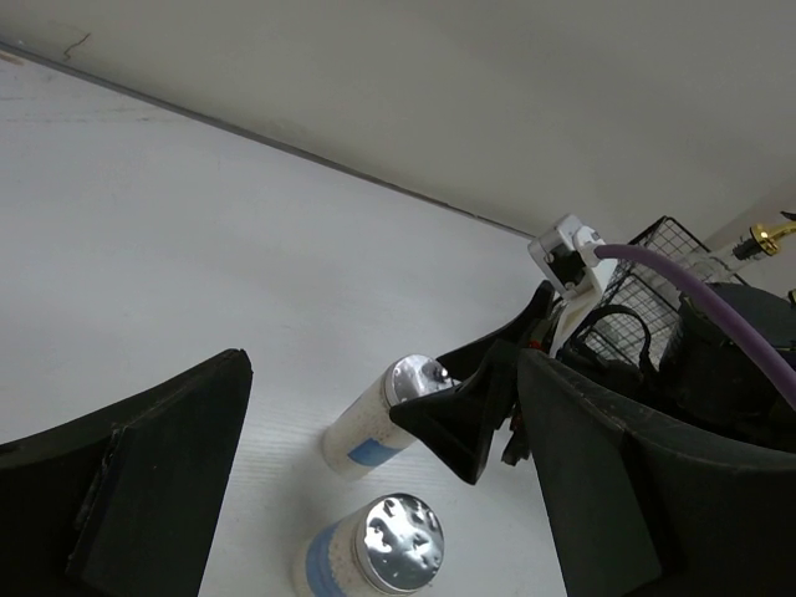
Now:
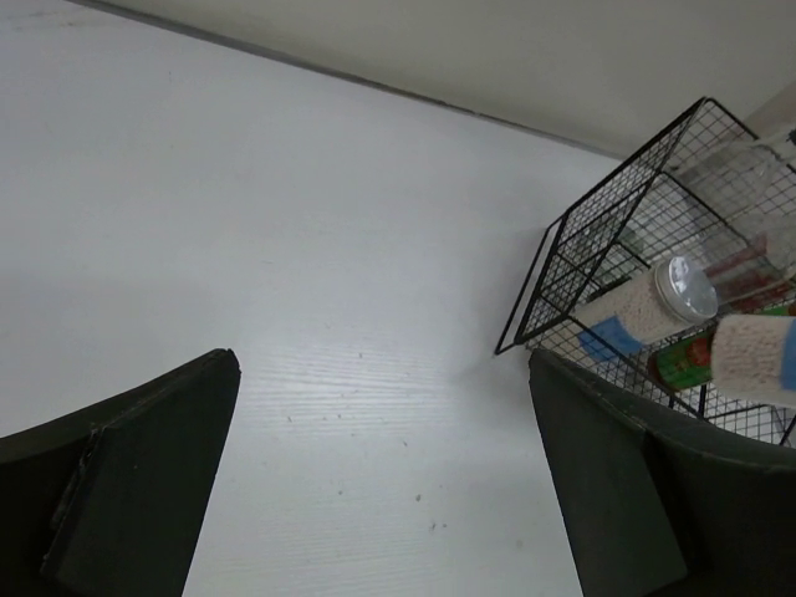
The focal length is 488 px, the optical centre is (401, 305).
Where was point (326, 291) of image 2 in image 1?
[335, 356]
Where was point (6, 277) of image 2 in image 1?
[65, 318]
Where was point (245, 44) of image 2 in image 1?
[284, 144]
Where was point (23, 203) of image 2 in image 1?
[87, 257]
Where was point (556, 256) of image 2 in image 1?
hidden
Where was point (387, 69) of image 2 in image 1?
[401, 173]
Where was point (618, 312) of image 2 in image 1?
hidden
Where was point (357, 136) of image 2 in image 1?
[372, 226]
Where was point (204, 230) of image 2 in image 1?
[235, 294]
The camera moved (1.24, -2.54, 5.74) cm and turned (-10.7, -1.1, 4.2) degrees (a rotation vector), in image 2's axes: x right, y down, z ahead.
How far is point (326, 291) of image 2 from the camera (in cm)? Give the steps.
Match in image 1: (335, 356)
Lens distortion: small
Without the rotation = (335, 356) rotated by (10.7, 1.1, -4.2) degrees = (345, 269)
Shift in y = 269 - 291 = -22 px
Pixels from centre = 269 - 305 = -36 px
Depth = (focal length * move down - pixels from centre * move ahead) / shift = (488 * (-2.54) - (-36) * 5.74) / (-22) = (-1239.52 - (-206.64)) / (-22) = -1032.88 / (-22) = 46.9 cm
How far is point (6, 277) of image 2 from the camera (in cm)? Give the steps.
Match in image 1: (65, 318)
Lens distortion: small
Without the rotation = (65, 318) rotated by (10.7, 1.1, -4.2) degrees = (75, 251)
Shift in x = 75 - 6 = 69 px
Pixels from centre = 75 - 401 = -326 px
Depth = (focal length * move right - pixels from centre * move ahead) / shift = (488 * 1.24 - (-326) * 5.74) / 69 = (605.12 - (-1871.24)) / 69 = 2476.36 / 69 = 35.9 cm
